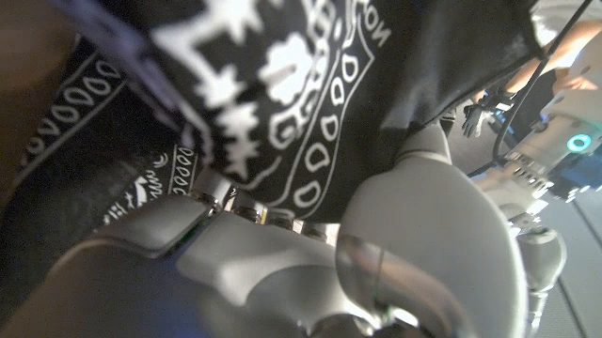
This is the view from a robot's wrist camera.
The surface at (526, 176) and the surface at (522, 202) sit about one inch from each other.
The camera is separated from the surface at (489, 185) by ten inches.
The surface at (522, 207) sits ten inches from the camera.
